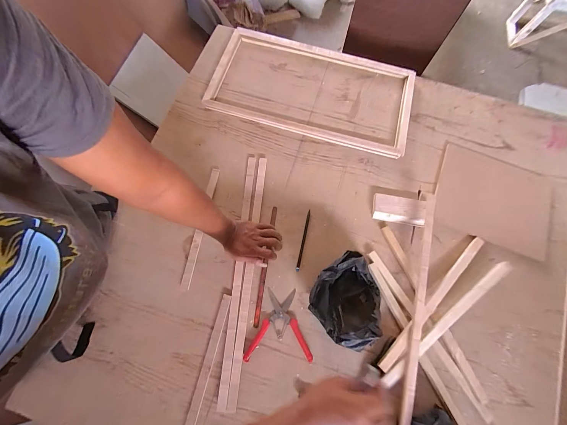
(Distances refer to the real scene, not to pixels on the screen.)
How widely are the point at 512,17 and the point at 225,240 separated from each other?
2540mm

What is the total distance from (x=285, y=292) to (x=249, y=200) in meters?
0.267

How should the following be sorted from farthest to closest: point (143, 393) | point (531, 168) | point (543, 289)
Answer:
point (531, 168) → point (543, 289) → point (143, 393)

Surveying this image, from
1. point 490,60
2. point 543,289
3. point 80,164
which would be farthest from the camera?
point 490,60

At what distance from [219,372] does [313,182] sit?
536 mm

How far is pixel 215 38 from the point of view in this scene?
2.814 feet

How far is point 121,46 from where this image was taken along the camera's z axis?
1276 millimetres

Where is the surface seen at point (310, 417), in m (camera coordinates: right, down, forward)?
(0.037, 0.281, 0.328)

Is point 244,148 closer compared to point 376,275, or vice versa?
point 376,275

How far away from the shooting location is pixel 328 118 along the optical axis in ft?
2.474

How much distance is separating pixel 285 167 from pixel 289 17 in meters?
1.720

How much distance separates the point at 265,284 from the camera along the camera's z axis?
2.023 ft

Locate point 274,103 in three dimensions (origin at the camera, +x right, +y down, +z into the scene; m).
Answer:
(-0.030, -0.350, 0.772)

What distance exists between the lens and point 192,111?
747 mm

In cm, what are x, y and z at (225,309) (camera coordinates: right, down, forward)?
(-14.1, 23.8, 58.8)

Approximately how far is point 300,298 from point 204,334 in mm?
245

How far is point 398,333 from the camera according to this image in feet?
1.892

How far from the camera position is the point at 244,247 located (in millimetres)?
591

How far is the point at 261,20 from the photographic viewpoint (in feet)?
5.571

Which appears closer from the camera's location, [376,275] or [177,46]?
[376,275]

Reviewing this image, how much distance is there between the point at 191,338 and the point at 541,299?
875mm

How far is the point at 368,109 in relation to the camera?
0.771 meters

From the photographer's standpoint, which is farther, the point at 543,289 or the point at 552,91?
the point at 552,91
